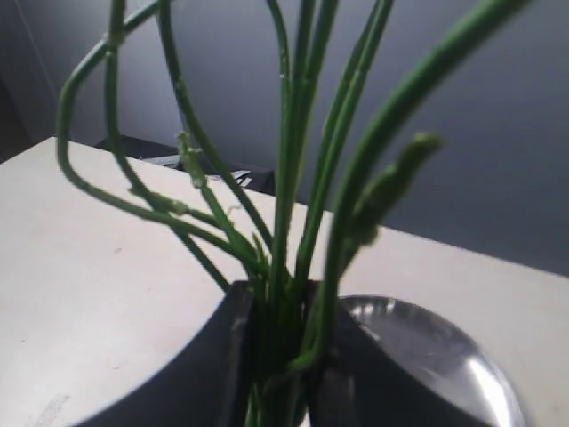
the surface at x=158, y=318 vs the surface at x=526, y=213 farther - The surface at x=526, y=213.
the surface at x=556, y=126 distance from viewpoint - 0.722 meters.
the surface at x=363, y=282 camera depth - 0.552 meters.
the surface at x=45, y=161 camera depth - 0.835 meters.
